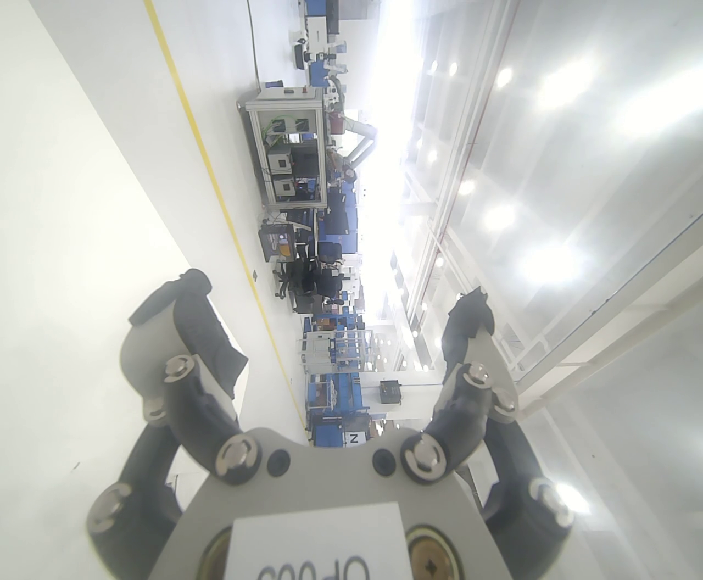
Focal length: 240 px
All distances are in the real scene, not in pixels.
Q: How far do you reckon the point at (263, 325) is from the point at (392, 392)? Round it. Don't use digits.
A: four hundred thirty-seven centimetres
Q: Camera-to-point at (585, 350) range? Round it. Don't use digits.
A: two hundred ninety-five centimetres
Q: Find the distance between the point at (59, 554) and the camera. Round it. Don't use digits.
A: twenty-nine centimetres
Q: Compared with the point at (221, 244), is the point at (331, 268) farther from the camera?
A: yep
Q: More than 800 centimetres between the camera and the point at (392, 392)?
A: nope
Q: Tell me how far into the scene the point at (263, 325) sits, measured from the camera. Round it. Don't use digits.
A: three hundred twenty-two centimetres
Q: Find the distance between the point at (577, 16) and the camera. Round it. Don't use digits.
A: two hundred ninety-two centimetres
